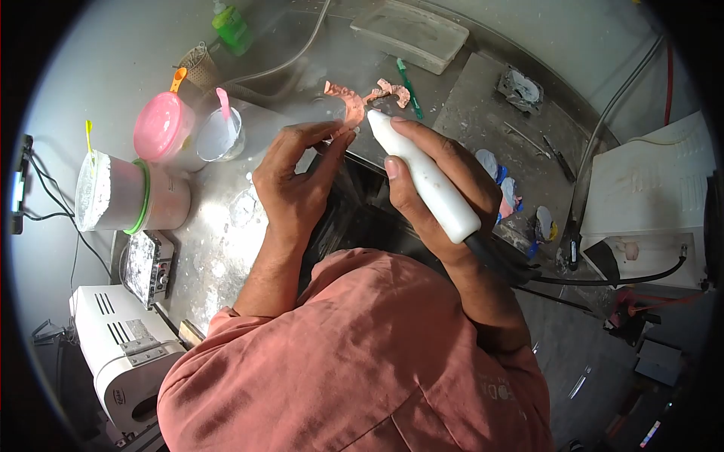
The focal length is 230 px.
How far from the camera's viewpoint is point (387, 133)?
17.0 centimetres

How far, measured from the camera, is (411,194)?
15.8 cm

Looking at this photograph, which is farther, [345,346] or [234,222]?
[234,222]

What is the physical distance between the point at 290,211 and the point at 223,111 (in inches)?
15.37

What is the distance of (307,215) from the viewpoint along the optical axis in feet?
0.738

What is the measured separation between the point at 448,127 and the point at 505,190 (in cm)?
18.1

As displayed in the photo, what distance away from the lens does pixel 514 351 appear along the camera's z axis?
0.816 ft

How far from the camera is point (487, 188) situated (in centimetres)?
14.8

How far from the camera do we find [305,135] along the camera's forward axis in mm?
184

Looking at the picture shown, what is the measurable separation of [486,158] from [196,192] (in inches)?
27.37

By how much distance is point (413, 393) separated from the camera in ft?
0.471

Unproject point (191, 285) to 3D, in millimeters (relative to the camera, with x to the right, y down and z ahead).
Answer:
(-470, 149, 472)

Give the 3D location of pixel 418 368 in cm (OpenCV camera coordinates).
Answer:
(4.3, 11.8, 16.8)

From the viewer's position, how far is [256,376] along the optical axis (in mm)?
138

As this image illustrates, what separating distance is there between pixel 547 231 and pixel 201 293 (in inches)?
33.08

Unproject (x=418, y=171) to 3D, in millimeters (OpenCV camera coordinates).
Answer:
(34, -40, 154)

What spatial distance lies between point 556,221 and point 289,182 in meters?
0.579

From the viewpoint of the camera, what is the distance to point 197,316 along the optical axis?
463 millimetres

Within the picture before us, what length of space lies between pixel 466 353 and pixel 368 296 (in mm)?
121
